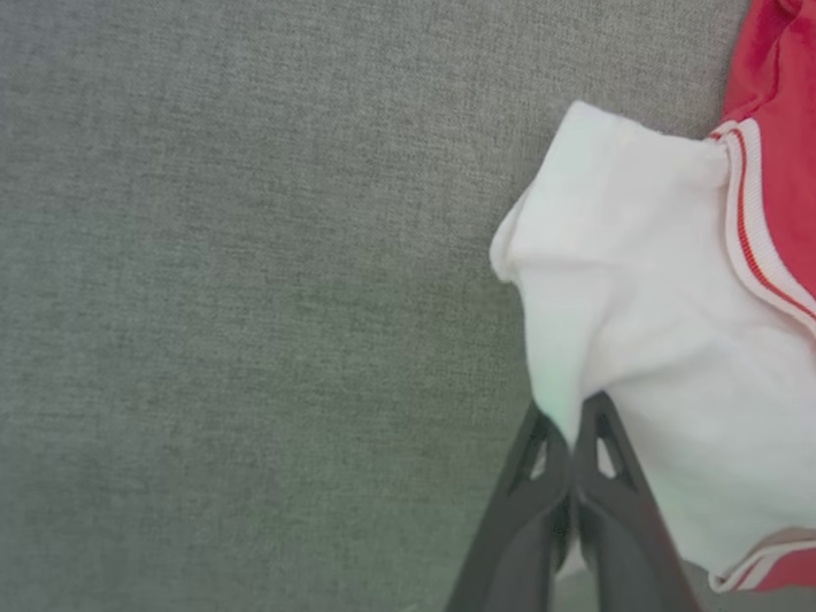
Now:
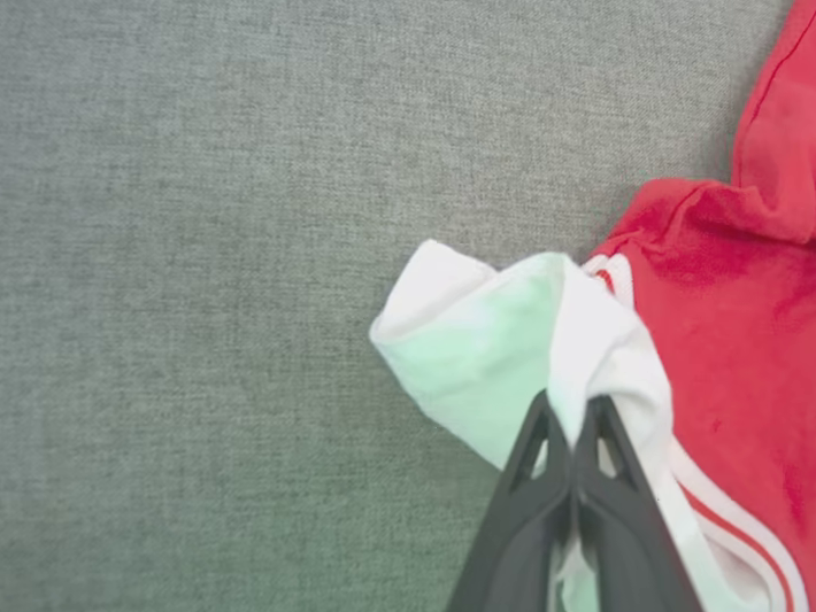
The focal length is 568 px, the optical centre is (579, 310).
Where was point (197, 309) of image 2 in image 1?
[441, 75]
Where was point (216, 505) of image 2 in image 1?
[442, 241]
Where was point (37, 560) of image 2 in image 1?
[296, 256]
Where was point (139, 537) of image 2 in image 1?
[379, 254]
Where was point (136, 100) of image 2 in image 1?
out of view
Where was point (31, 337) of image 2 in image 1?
[308, 72]
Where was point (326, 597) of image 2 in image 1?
[519, 336]
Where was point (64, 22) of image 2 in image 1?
out of view
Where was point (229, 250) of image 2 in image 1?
[470, 31]
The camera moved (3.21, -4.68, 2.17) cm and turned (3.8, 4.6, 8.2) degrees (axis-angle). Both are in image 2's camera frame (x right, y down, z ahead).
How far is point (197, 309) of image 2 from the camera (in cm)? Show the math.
In image 1: (441, 75)
Lens distortion: small
With the camera's turn undone = (441, 75) rotated by (-3.8, -4.6, -8.2) degrees = (366, 138)
Disparity in y = 138 - 309 = -171 px
Pixels from centre = 138 - 310 = -172 px
Depth = (focal length * move down - pixels from centre * move ahead) / disparity = (568 * (-4.68) - (-172) * 2.17) / (-171) = (-2658.24 - (-373.24)) / (-171) = -2285 / (-171) = 13.4 cm
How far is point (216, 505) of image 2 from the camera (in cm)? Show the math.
In image 1: (442, 241)
Lens distortion: small
With the camera's turn undone = (442, 241) rotated by (-3.8, -4.6, -8.2) degrees = (388, 302)
Disparity in y = 302 - 505 = -203 px
Pixels from centre = 302 - 310 = -8 px
Depth = (focal length * move down - pixels from centre * move ahead) / disparity = (568 * (-4.68) - (-8) * 2.17) / (-203) = (-2658.24 - (-17.36)) / (-203) = -2640.88 / (-203) = 13.0 cm
